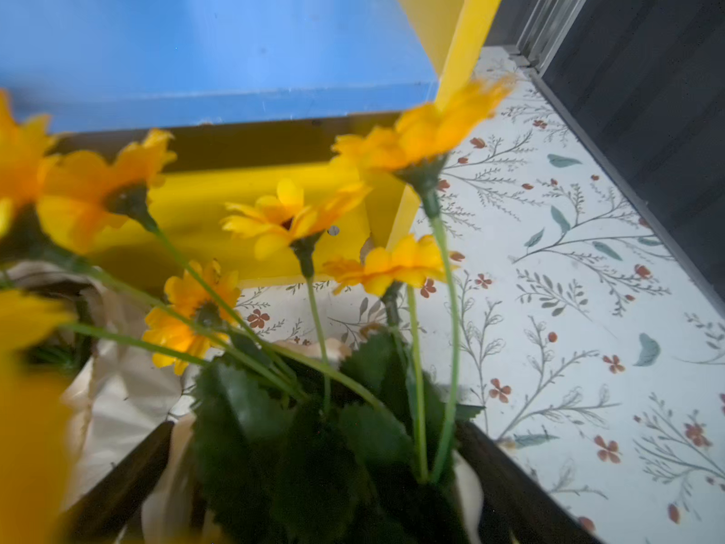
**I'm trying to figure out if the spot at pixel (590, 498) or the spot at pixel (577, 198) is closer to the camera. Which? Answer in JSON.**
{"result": "spot at pixel (590, 498)"}

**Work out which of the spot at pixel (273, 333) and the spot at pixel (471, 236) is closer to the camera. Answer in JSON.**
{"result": "spot at pixel (273, 333)"}

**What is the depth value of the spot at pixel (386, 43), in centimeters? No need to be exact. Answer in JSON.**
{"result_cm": 14}

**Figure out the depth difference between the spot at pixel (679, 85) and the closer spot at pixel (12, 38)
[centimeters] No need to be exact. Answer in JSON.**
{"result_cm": 23}

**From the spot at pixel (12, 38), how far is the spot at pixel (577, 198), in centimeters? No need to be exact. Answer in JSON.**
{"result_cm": 41}

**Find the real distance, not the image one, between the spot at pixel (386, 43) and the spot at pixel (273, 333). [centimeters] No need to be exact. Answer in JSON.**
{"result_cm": 17}

